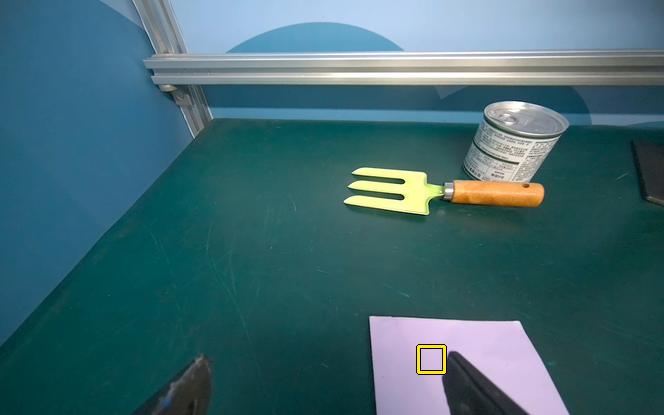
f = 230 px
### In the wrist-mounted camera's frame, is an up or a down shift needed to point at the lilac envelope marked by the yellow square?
down

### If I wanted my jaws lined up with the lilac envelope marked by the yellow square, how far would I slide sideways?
right: 7.1 centimetres

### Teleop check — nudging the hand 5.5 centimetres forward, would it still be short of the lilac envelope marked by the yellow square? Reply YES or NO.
NO

